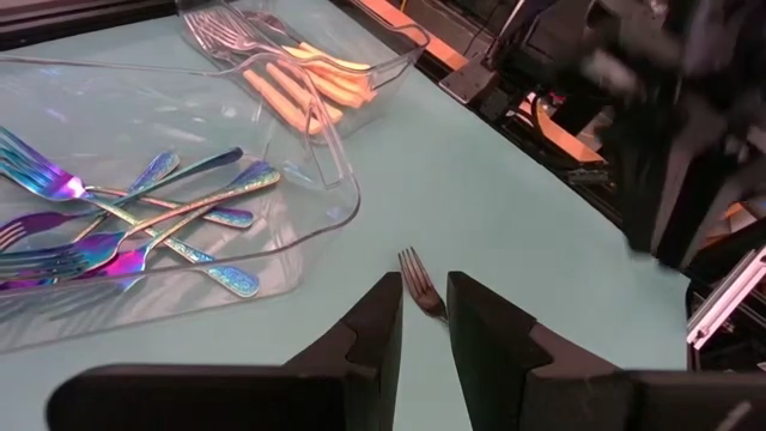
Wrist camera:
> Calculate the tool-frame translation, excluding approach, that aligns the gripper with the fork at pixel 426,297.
26 millimetres to the right, then 132 millimetres down.
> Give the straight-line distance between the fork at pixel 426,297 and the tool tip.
251 millimetres.
